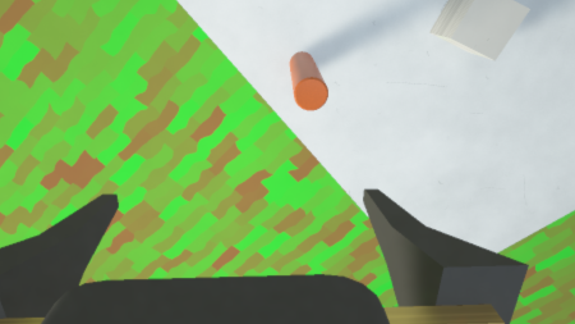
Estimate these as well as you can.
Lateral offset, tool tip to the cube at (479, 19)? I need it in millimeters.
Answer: Right: 148 millimetres
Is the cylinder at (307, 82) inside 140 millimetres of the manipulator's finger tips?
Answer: Yes
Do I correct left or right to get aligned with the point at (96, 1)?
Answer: Left
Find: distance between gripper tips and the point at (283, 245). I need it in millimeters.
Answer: 218 millimetres
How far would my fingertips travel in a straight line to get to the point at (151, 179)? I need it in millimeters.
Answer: 201 millimetres
